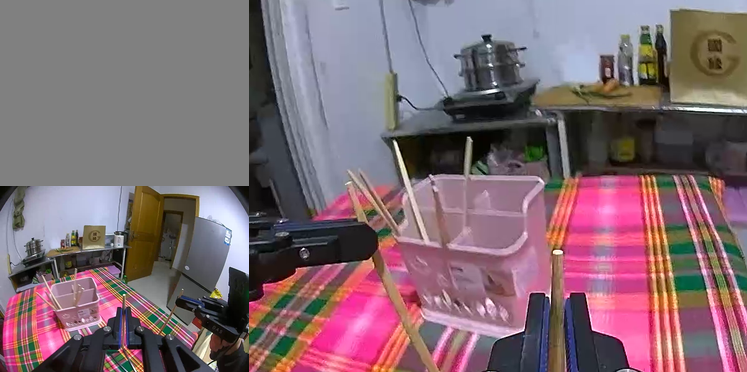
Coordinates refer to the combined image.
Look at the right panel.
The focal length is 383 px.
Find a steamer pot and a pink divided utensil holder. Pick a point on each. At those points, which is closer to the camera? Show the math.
Steamer pot: pixel (491, 60), depth ≈ 136.9 cm
Pink divided utensil holder: pixel (481, 252), depth ≈ 33.0 cm
Compare the depths: 33.0 < 136.9
Answer: pink divided utensil holder
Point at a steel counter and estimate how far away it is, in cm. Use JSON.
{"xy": [709, 110], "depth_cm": 109.3}
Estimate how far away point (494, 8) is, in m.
1.557
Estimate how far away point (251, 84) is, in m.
2.172
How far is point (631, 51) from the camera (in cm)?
148.0
